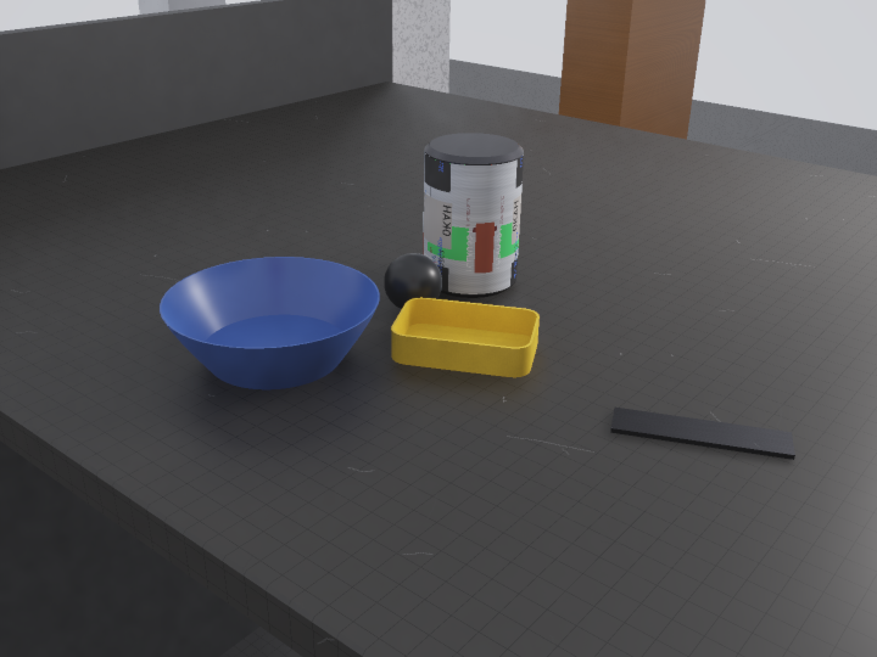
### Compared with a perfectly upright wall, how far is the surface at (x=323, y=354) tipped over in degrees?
31

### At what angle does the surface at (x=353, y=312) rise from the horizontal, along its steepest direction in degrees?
58

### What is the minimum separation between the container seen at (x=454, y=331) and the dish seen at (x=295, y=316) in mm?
16

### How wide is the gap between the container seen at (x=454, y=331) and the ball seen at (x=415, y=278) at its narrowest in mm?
5

